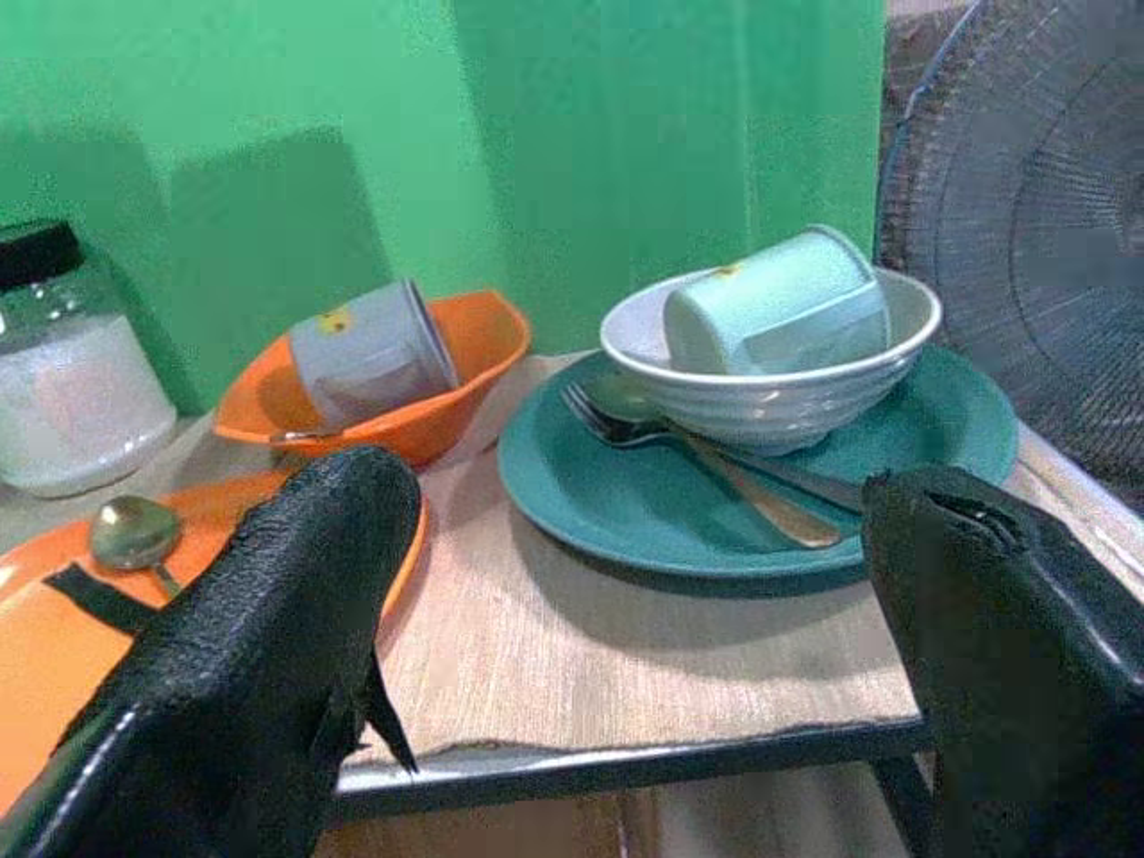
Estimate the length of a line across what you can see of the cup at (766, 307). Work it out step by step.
True size ≈ 9.5 cm
Endpoints: (666, 331), (878, 282)
Apparent size = √((878 − 666)² + (331 − 282)²) = 218 px
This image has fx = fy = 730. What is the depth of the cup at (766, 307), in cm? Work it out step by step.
Depth = focal length × true size ÷ apparent size = 730 × 9.5 ÷ 218 = 31.8 cm
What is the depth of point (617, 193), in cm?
47.0
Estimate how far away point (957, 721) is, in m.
0.08
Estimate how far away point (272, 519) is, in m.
0.07
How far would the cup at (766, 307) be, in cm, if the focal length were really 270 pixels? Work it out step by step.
Depth = focal length × true size ÷ apparent size = 270 × 9.5 ÷ 218 = 11.8 cm
